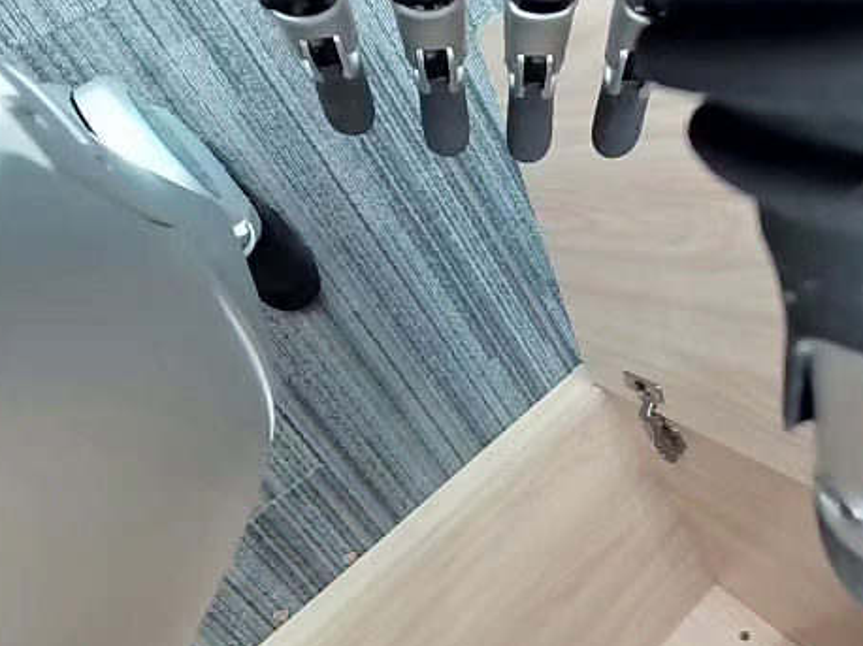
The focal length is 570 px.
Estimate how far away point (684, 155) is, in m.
0.41
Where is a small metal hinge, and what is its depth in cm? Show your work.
Position in the image: (656, 420)
Opposite edges: (637, 376), (678, 461)
Apparent size = √((678 − 637)² + (461 − 376)²) = 94 px
Actual size ≈ 10.5 cm
Depth = focal length × actual size ÷ apparent size = 570 × 10.5 ÷ 94 = 63.7 cm
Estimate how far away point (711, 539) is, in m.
0.69
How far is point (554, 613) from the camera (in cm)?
68.3
